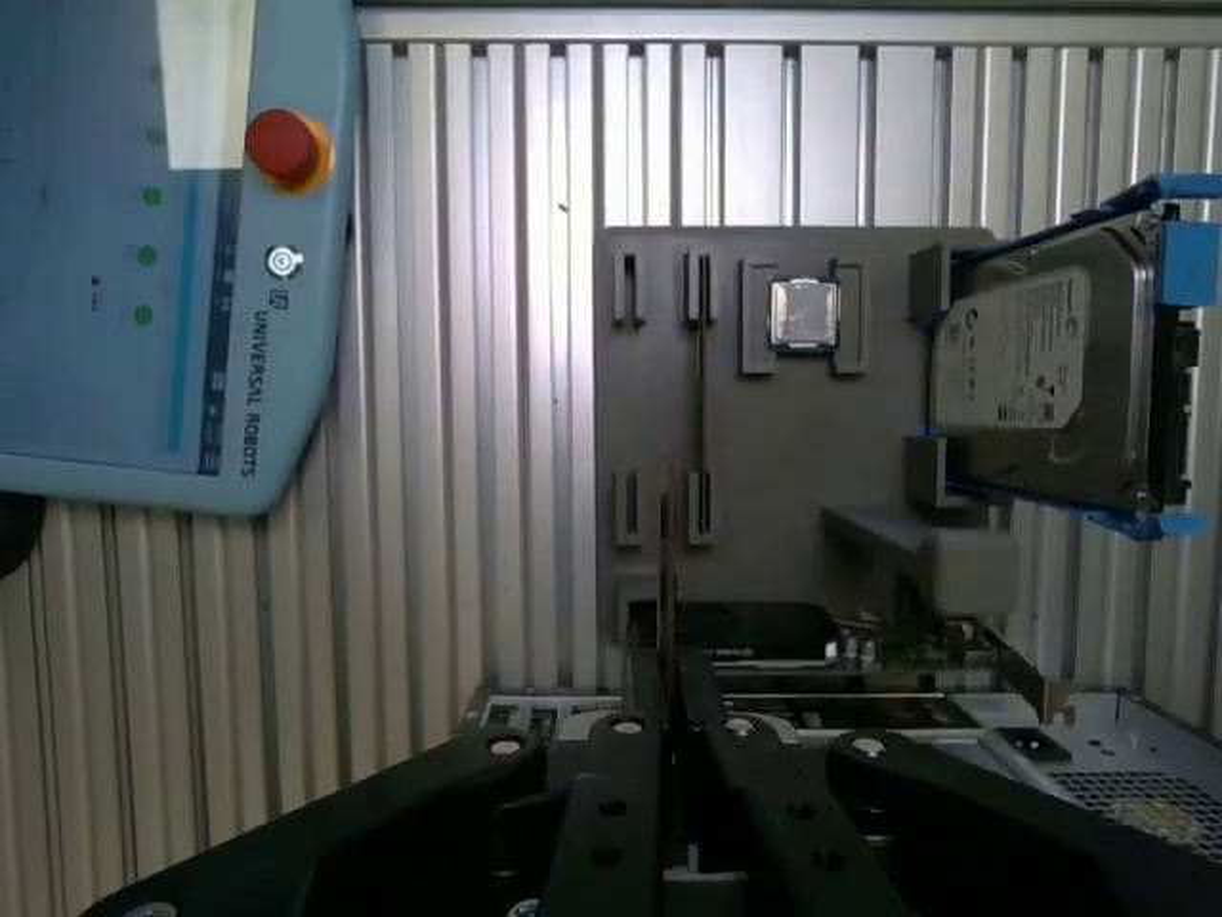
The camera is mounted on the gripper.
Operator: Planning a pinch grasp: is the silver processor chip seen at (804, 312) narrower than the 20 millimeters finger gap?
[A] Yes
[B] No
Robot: B
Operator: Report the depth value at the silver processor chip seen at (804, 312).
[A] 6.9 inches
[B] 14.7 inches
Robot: B
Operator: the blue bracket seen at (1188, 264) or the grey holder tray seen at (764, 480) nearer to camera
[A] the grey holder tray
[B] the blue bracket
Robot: B
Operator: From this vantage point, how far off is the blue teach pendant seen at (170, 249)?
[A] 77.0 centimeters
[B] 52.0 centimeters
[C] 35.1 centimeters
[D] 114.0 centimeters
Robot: C
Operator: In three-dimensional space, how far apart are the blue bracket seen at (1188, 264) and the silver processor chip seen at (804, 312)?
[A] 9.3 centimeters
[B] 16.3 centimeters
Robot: B
